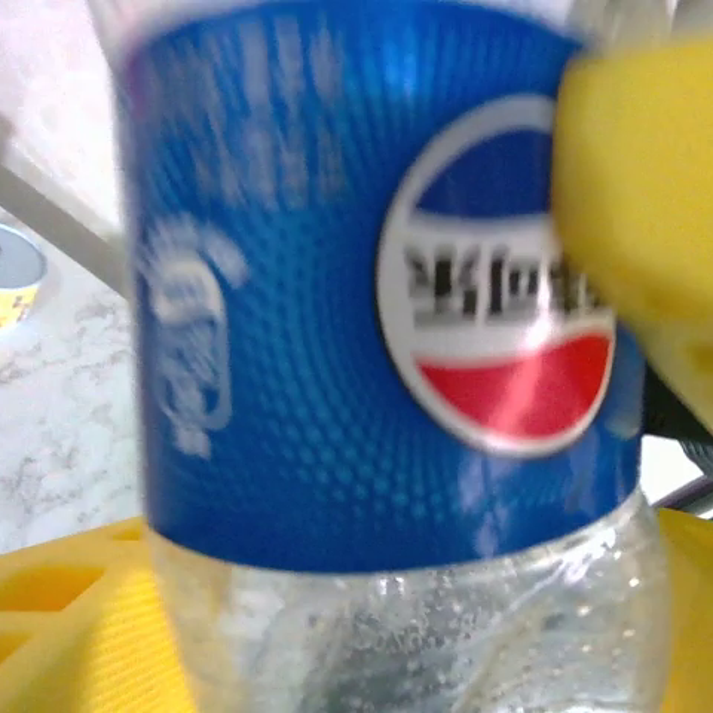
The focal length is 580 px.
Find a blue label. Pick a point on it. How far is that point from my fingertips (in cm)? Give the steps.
Where the fingertips would meet: at (425, 535), depth: about 9.5 cm
Blue label: at (386, 385), depth: about 4.3 cm
Forward = object depth - fingertip depth = 4.3 - 9.5 = -5.2 cm
Right of the fingertips: about -0.3 cm
Down from the fingertips: about -2.7 cm
Distance = sqrt(forward^2 + right^2 + down^2) = sqrt((-5.2)^2 + (-0.3)^2 + (-2.7)^2) = 5.9 cm
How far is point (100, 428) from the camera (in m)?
0.51
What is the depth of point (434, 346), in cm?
4.3
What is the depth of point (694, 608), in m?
0.07
